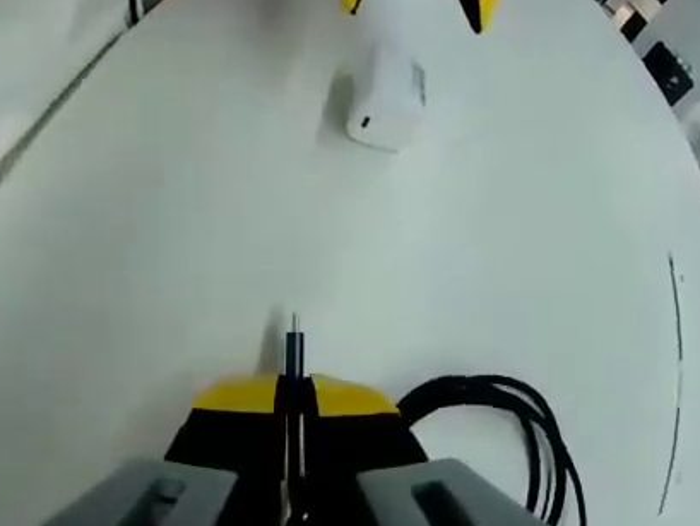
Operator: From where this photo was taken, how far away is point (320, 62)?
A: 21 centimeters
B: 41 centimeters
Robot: A
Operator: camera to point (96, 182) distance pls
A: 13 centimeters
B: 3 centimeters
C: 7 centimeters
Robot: A
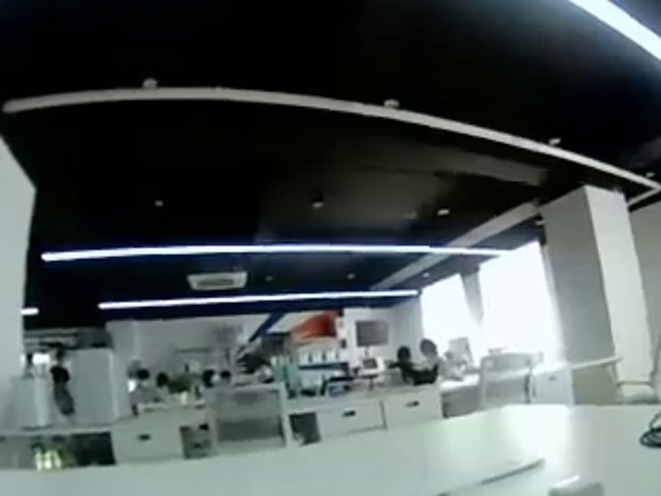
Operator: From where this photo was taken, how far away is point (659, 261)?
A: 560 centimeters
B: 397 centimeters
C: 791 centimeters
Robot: B
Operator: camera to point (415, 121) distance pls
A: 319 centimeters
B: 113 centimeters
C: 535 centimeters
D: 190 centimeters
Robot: A
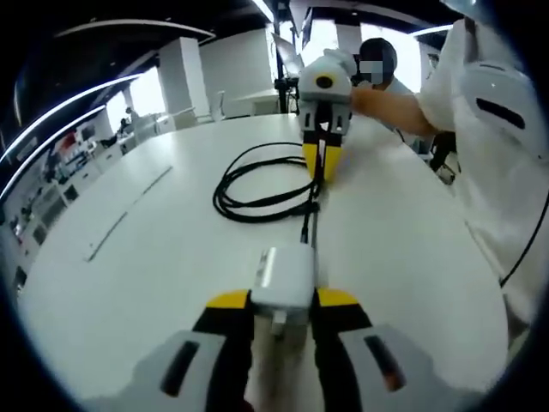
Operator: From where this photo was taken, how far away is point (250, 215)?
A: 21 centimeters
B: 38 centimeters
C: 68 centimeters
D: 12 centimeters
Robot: A
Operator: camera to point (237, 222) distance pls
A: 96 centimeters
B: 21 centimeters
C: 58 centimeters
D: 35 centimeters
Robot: B
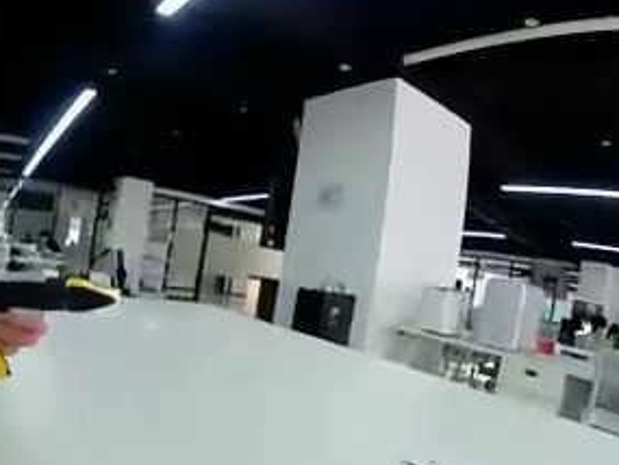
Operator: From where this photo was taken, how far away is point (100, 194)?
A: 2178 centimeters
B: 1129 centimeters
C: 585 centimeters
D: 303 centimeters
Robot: C
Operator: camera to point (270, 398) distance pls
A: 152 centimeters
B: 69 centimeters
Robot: B
